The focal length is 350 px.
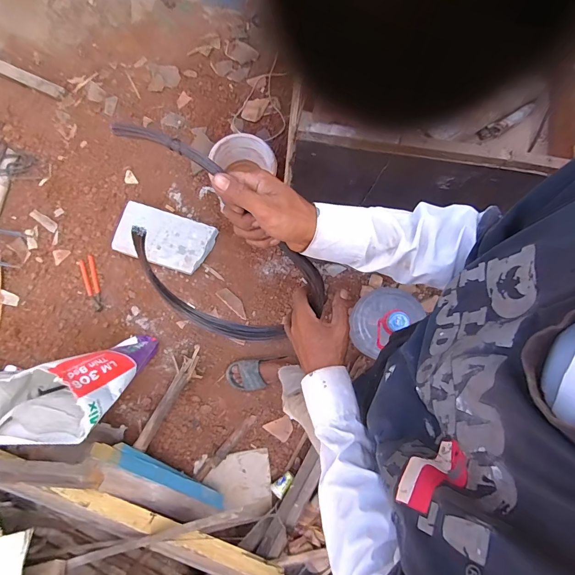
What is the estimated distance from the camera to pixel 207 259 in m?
1.427

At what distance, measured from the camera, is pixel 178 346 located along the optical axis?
1357mm

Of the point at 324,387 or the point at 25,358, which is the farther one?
the point at 25,358

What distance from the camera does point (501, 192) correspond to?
2.313ft

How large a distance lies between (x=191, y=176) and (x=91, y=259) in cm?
52.7

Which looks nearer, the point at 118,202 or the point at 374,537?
the point at 374,537

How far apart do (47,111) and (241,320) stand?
1267 millimetres

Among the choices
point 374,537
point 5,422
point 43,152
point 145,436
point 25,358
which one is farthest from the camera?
point 43,152

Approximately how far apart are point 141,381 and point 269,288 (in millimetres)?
597

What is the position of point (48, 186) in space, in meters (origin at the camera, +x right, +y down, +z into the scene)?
(-1.022, -0.430, 1.499)

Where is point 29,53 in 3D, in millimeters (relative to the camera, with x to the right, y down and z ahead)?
(-1208, -1096, 1643)

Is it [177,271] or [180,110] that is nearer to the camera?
[177,271]

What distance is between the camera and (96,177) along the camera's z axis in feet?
4.928

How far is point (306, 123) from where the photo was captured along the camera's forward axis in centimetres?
59.6

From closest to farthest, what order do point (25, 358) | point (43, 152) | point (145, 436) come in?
point (145, 436) → point (25, 358) → point (43, 152)

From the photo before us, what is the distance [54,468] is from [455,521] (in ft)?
3.490

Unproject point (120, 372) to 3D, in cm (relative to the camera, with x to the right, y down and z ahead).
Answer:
(-49.2, 25.0, 103.6)

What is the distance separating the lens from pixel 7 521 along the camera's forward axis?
1.009 meters

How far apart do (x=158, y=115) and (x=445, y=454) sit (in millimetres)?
1708

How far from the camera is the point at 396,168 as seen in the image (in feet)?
2.241

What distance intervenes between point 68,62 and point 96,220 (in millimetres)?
799

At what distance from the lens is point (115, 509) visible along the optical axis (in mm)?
1098

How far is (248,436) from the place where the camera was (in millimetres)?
1399
